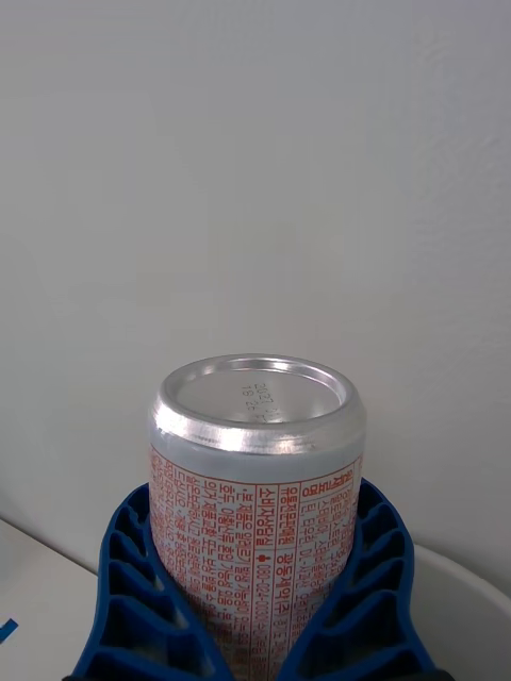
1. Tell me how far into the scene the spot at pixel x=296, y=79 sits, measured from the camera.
17.9cm
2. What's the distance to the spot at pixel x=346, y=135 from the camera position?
17.9cm
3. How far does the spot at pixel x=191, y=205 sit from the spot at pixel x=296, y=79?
8.3cm
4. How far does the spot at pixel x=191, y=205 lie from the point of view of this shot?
22.9cm
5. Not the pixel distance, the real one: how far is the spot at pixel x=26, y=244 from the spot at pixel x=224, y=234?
17.5cm
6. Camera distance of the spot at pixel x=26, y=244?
30.9cm
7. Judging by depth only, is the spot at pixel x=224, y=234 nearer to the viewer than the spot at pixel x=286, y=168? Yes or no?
No
